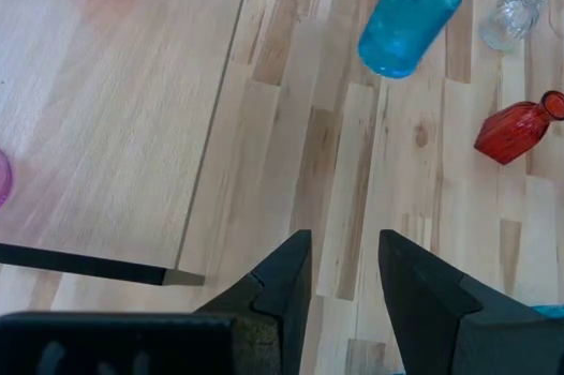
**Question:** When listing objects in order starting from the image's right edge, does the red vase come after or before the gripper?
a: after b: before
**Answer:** b

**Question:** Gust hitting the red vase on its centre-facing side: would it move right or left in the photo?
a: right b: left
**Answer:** a

